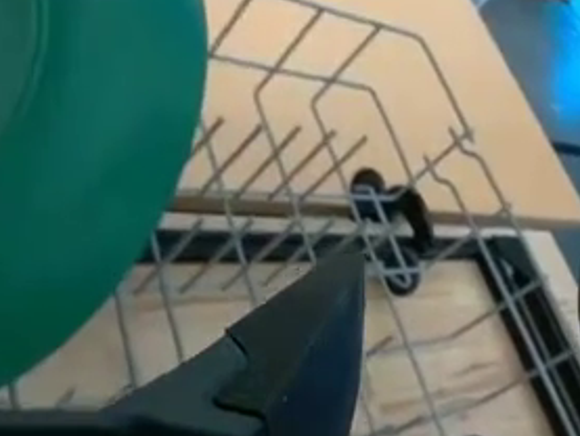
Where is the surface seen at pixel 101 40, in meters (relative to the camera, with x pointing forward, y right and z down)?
(0.261, -0.068, -0.066)

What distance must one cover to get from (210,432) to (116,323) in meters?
0.450

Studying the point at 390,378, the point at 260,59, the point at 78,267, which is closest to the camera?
the point at 78,267

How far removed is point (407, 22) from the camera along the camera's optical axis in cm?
101.6

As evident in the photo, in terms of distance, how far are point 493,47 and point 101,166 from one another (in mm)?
1046

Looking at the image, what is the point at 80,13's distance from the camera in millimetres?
264

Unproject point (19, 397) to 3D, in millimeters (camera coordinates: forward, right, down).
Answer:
(430, -152, 102)

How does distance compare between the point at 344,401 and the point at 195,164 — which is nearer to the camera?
the point at 344,401

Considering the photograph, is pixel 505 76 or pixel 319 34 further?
pixel 505 76

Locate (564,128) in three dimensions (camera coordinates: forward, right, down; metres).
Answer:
(2.978, 1.274, -0.410)

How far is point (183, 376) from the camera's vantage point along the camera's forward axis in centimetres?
6.9

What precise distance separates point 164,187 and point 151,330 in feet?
0.829

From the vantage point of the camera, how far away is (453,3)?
1.172 metres

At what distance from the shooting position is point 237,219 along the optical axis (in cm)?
58.3

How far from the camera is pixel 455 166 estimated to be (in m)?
0.850

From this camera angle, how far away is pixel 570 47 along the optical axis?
12.037ft

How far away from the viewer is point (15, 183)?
0.253m

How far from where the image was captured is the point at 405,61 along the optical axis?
937 mm

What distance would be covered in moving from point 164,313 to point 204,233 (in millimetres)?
70

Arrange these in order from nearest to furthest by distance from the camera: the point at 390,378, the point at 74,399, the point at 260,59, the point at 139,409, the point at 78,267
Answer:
the point at 139,409 → the point at 78,267 → the point at 74,399 → the point at 390,378 → the point at 260,59

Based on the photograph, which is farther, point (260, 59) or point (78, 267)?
point (260, 59)

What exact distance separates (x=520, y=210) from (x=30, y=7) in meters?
0.744

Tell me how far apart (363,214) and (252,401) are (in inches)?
23.50
